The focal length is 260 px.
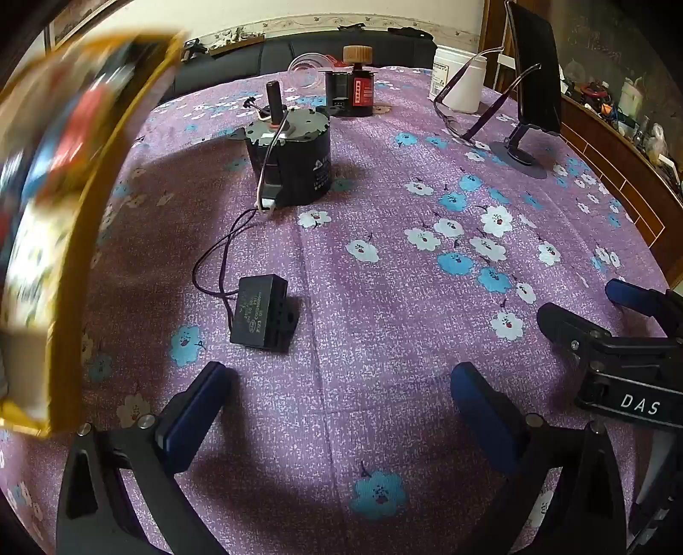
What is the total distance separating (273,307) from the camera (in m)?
0.110

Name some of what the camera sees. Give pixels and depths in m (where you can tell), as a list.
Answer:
- blurred yellow-edged printed packet (64, 213)
- worktop (384, 299): 0.132 m

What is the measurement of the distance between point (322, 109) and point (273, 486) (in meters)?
0.223

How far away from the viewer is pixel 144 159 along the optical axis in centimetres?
24.3

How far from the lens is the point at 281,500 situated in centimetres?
7.8

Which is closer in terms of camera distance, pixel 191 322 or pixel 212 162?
pixel 191 322

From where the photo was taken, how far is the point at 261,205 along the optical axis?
0.502ft

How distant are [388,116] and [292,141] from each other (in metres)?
0.201

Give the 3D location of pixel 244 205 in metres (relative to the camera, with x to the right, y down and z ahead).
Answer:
(-0.069, -0.058, 0.173)

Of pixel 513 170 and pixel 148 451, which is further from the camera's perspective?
pixel 513 170

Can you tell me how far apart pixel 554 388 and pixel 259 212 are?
0.699 ft

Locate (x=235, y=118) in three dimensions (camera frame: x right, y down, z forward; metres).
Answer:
(-0.147, -0.236, 0.290)

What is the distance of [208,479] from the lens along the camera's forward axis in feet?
0.263

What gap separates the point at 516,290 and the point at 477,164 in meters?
0.150

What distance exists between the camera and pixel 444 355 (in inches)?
4.50

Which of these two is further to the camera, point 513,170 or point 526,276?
point 513,170

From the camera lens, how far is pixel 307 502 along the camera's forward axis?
0.078 m

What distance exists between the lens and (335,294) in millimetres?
133
